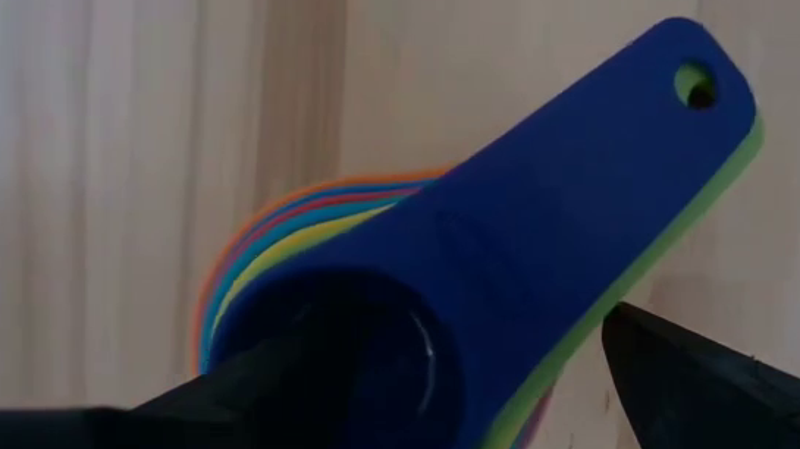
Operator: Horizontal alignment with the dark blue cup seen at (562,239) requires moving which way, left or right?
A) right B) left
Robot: A
